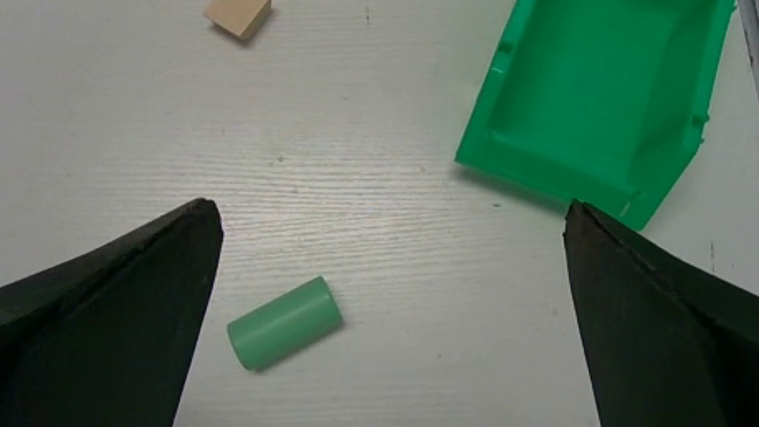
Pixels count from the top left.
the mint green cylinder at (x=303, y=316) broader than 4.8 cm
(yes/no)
No.
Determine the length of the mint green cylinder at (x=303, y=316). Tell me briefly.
6.0 cm, roughly.
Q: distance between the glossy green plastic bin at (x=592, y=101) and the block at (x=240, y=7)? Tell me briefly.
About 24.1 cm.
